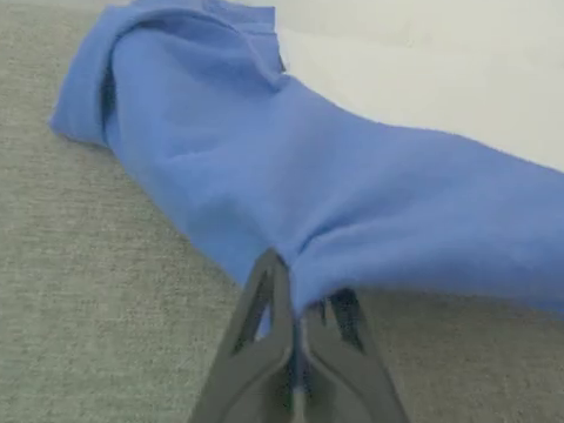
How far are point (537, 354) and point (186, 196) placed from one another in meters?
0.110

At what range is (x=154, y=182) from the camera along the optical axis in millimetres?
165

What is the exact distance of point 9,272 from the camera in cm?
16.4

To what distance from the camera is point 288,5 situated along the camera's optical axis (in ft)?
1.353

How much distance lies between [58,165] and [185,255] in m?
0.059

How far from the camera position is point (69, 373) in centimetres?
14.5

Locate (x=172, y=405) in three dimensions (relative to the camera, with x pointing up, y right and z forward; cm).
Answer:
(-4.7, -2.6, 14.2)

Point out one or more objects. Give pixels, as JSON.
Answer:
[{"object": "blue cloth", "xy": [391, 208]}]

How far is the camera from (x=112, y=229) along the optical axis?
0.589ft

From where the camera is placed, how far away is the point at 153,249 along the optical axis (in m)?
0.176

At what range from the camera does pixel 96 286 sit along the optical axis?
164 mm

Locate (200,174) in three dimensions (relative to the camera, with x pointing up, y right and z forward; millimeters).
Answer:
(9, -21, 151)

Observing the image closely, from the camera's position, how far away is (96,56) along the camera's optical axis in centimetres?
19.1

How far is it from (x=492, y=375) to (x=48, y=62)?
8.24 inches
